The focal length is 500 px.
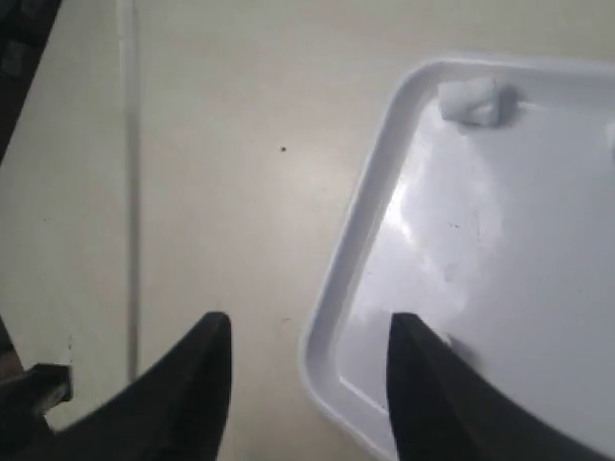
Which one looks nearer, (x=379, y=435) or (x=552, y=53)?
(x=552, y=53)

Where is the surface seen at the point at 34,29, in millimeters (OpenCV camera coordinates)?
(-787, -581, 1449)

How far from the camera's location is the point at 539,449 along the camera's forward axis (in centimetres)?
6.7

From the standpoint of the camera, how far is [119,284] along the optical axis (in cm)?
44.1

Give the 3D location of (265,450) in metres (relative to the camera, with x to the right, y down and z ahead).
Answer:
(-0.024, 0.127, 0.296)

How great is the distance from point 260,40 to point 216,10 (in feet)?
0.248

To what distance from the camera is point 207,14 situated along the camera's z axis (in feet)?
1.386

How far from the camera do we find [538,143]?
0.216 meters

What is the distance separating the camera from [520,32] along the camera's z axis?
0.751 feet

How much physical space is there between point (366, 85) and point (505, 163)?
0.331ft

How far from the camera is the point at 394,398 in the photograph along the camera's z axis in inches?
4.39

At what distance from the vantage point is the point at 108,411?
76 mm

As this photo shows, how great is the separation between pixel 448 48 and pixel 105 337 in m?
0.360

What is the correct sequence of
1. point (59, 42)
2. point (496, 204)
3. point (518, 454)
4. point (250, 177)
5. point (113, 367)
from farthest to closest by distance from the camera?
point (59, 42) → point (113, 367) → point (250, 177) → point (496, 204) → point (518, 454)

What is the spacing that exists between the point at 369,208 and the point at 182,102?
9.06 inches

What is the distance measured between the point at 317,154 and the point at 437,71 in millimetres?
89

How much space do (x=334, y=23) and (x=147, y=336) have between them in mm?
270

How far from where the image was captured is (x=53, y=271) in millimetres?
537

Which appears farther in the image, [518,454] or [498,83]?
[498,83]

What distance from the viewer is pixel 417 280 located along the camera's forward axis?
0.246 meters

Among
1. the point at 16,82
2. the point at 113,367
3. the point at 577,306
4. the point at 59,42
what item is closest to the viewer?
the point at 577,306

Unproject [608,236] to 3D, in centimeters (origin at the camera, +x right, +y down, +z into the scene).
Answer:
(11.5, 0.2, 19.3)
